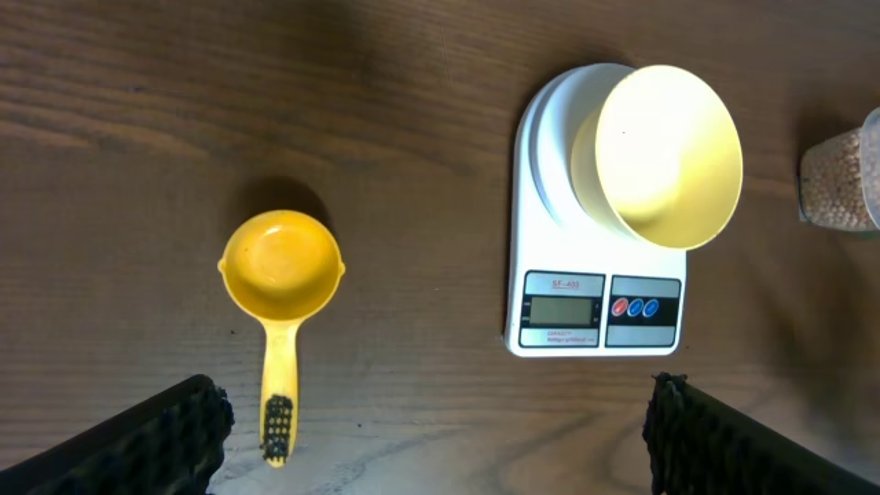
(1) Can you see if the white scale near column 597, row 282 is left of the fingertips?
(1) No (2) Yes
Solution: (1) No
(2) Can you tell me the distance from the gripper's fingers to the pale yellow bowl near column 655, row 153?
(1) 11.8 inches (2) 36.1 inches (3) 20.6 inches (4) 6.7 inches
Solution: (1) 11.8 inches
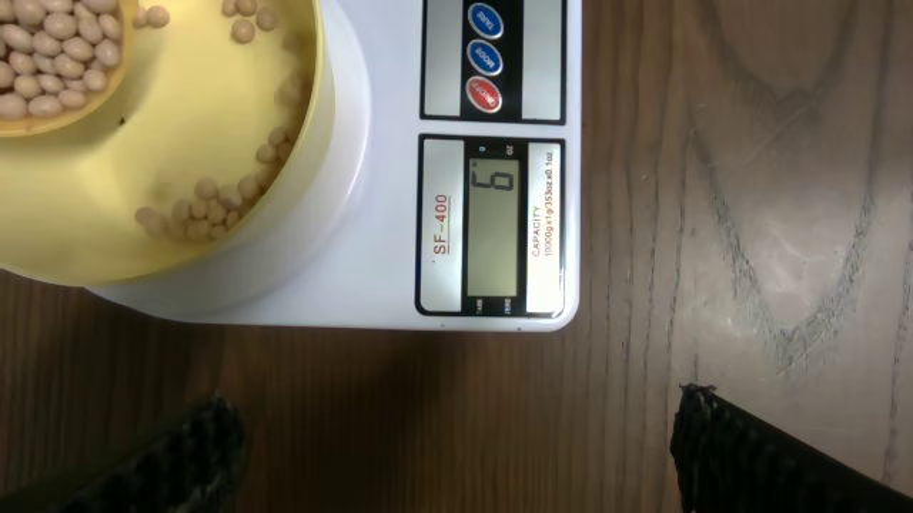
(3) Can you see if the scale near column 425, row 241 is left of the fingertips?
(1) No (2) Yes
Solution: (2) Yes
(4) Can you tell me the distance from the gripper's fingers to the scoop near column 26, row 127?
(1) 9.2 inches (2) 13.5 inches (3) 6.3 inches (4) 4.3 inches
Solution: (3) 6.3 inches
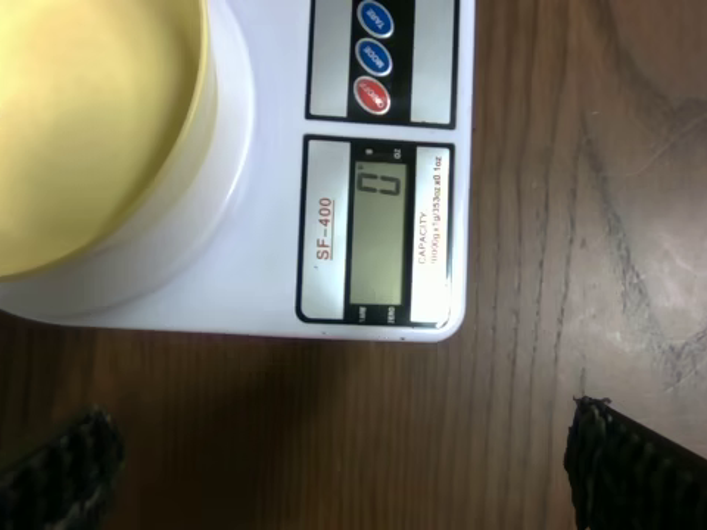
(5) Can you see if the pale yellow bowl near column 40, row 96 is left of the fingertips?
(1) Yes (2) No
Solution: (1) Yes
(6) Can you tell me the distance from the gripper's fingers to the white scale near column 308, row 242?
(1) 1.7 inches (2) 3.5 inches (3) 0.8 inches (4) 7.3 inches
Solution: (2) 3.5 inches
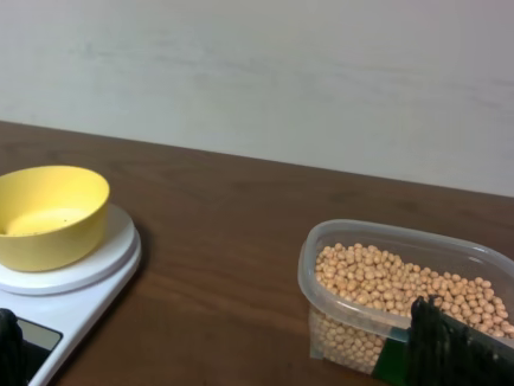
(7) Can you see if the pale yellow bowl near column 34, row 213 is left of the fingertips?
(1) Yes (2) No
Solution: (1) Yes
(8) Can you tell me the distance from the gripper's fingers to the white scale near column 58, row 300?
(1) 9.7 inches (2) 6.7 inches
Solution: (1) 9.7 inches
